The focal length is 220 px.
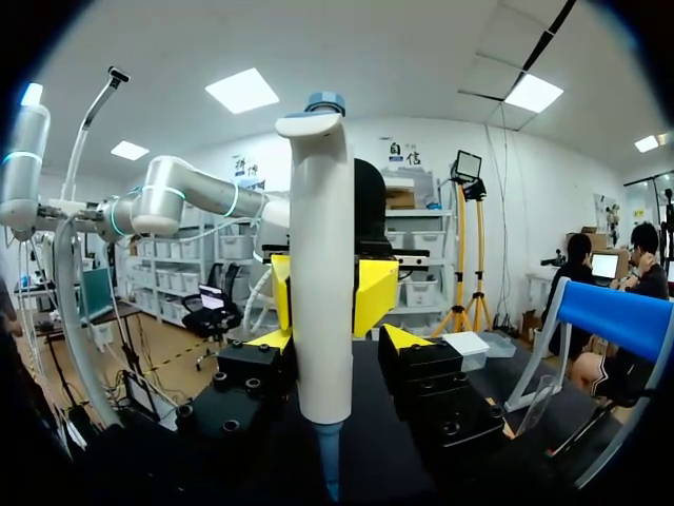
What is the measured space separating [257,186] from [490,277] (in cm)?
303.2

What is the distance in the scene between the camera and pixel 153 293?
2.41 metres

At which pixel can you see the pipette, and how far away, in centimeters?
[321,263], 7.4 centimeters

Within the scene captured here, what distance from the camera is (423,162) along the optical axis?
7.493ft

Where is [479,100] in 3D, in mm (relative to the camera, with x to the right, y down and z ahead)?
(1515, -1590, 1691)

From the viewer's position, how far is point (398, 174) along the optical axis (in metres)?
2.33

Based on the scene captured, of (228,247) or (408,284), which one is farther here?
(228,247)

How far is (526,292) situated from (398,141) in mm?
2474

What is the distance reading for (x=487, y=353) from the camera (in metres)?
0.45

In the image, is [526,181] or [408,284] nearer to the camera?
[408,284]

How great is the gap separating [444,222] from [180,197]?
2203mm

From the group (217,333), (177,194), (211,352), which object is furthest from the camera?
(211,352)

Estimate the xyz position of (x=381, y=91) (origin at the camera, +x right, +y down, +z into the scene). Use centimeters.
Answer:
(41.2, -157.8, 184.5)

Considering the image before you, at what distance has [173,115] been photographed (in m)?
1.75

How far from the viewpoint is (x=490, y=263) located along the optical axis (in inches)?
84.57

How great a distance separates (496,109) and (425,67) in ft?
3.67

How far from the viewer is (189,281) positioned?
219.1 centimetres

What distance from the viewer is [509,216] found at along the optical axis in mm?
2112
